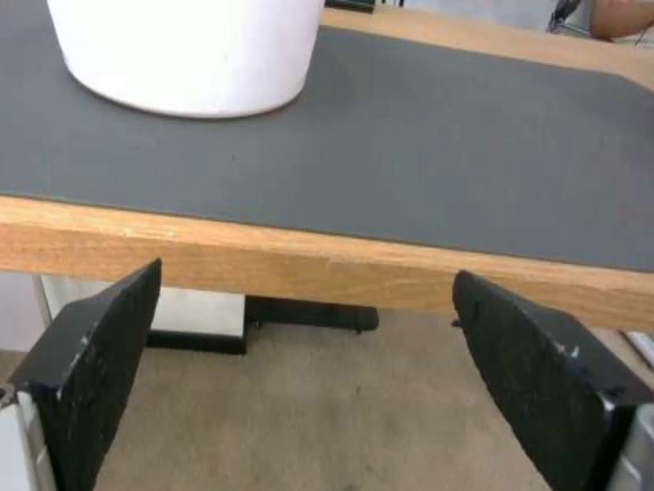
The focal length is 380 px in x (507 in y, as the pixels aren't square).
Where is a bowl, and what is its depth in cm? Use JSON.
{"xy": [187, 52], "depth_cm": 21.7}
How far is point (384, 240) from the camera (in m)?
0.19
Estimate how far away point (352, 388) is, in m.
1.12
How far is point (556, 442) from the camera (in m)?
0.09
